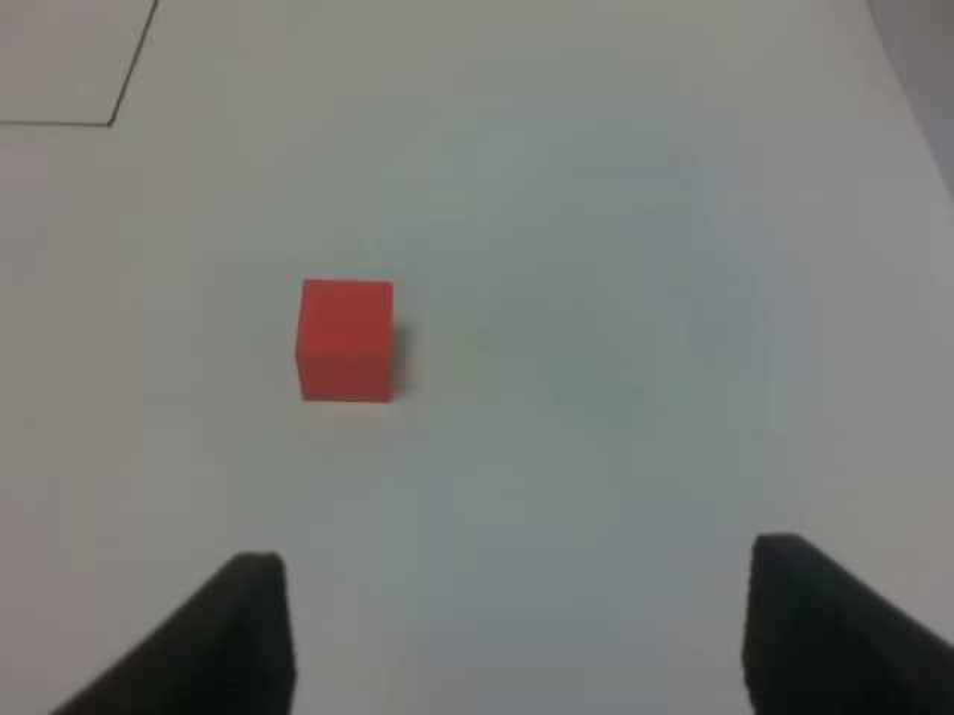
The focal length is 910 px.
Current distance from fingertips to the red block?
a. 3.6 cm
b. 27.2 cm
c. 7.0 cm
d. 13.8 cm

b

